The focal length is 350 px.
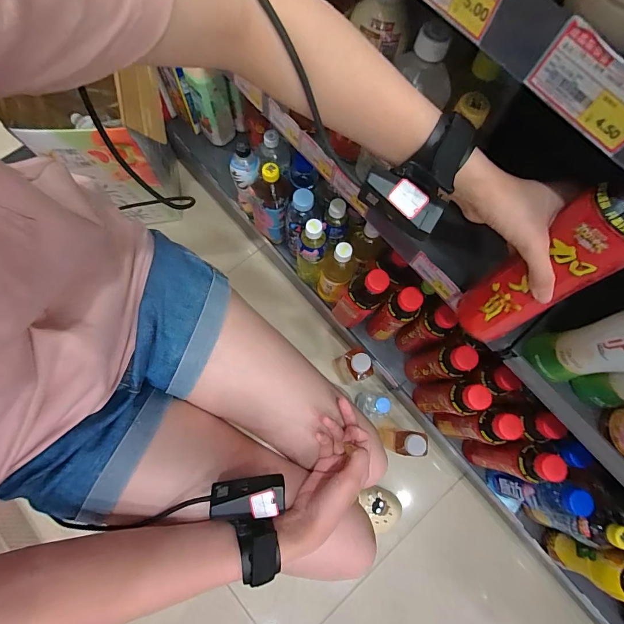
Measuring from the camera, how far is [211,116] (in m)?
0.84

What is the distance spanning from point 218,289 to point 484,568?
89.6 centimetres

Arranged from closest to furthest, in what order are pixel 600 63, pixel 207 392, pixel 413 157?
pixel 600 63 < pixel 413 157 < pixel 207 392

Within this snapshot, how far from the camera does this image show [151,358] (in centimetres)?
36.5

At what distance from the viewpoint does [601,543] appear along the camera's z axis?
543mm

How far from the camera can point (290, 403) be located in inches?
15.52

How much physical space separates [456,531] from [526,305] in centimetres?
76.7

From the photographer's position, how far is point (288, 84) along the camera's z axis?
0.26 meters

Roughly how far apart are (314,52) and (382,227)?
0.29 meters

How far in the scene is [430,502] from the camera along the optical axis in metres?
0.86

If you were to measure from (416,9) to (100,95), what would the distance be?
77.0 centimetres

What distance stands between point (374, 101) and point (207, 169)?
0.75 metres

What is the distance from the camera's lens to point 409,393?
2.601 feet

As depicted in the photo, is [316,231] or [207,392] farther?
[316,231]

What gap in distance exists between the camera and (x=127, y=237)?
36.1cm

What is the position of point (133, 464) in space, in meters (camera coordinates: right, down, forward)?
(-0.177, 0.151, 0.338)

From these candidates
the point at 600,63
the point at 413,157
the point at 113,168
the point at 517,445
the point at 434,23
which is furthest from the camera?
the point at 113,168

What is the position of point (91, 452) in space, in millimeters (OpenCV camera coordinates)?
(-211, 134, 327)

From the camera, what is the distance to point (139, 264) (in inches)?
14.15

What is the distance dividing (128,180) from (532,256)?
0.81 meters

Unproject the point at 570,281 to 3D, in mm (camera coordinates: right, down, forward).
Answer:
(208, -24, 288)

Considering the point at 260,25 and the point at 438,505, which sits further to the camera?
the point at 438,505

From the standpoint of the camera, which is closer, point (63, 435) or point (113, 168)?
point (63, 435)
